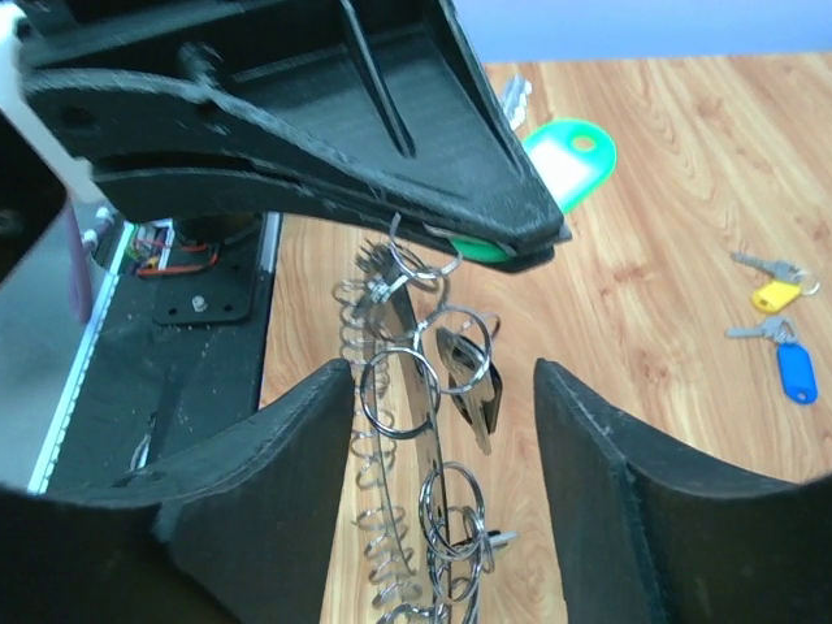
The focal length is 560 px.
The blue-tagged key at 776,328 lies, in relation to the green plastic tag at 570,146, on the right side of it in the image.
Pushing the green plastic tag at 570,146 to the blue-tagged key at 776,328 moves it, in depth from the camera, farther
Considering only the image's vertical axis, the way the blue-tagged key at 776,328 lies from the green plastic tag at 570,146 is down.
